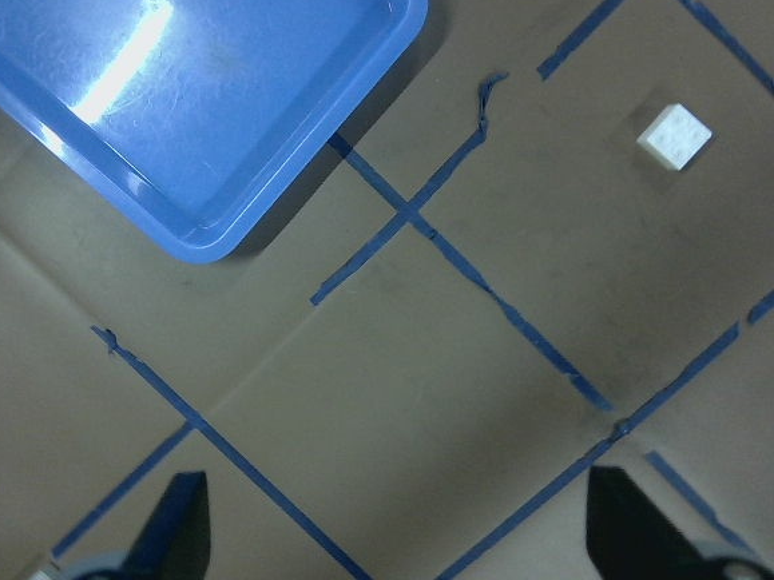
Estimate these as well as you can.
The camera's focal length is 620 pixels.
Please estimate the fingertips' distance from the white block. The gap from the gripper tips to the white block is around 369 mm.
